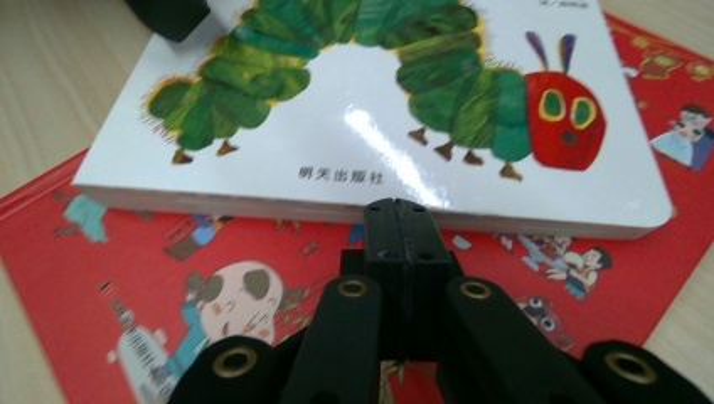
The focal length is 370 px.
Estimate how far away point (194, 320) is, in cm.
10.6
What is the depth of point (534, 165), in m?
0.099
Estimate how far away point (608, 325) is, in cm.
10.0
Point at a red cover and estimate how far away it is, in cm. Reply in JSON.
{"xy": [127, 302], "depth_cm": 10.9}
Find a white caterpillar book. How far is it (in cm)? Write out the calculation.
Pixel: (325, 105)
Endpoints: (121, 94), (641, 121)
Apparent span = sqrt((641 - 121)^2 + (121 - 94)^2) = 521 px
Physical span ≈ 16.6 cm
Distance from the camera = focal length * physical span / apparent span = 370 * 16.6 / 521 = 11.8 cm
